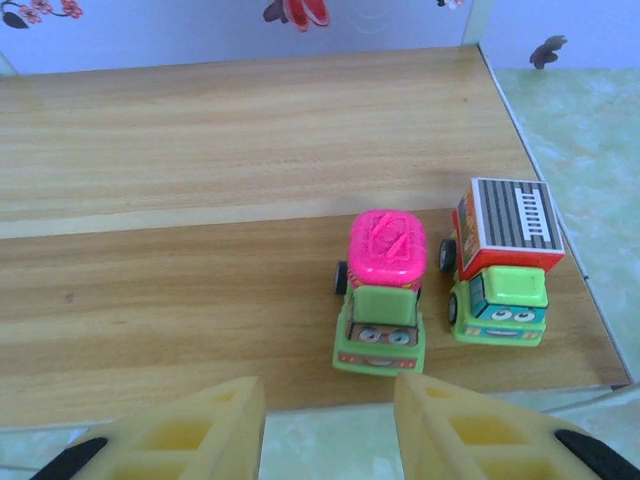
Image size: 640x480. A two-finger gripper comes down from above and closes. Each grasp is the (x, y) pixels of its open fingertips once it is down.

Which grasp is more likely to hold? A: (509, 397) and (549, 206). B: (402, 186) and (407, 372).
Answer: A

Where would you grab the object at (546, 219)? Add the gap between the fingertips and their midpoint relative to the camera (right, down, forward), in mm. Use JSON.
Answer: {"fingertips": [[416, 270], [557, 279]], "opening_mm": 53, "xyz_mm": [62, 13, 146]}

